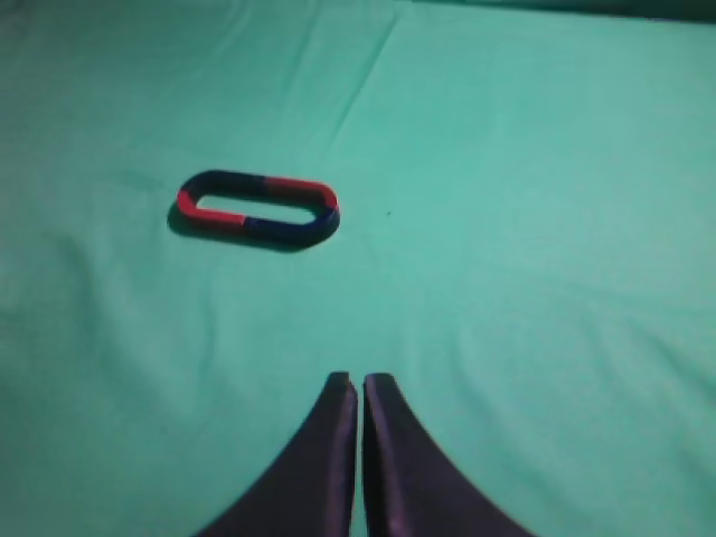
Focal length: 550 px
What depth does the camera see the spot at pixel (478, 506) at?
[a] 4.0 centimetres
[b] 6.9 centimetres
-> [b] 6.9 centimetres
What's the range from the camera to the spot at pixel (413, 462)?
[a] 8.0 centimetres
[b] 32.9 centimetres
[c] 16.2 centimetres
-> [a] 8.0 centimetres
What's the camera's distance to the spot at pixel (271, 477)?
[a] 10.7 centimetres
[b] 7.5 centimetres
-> [b] 7.5 centimetres
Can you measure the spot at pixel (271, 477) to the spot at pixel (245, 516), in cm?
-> 1.0 centimetres
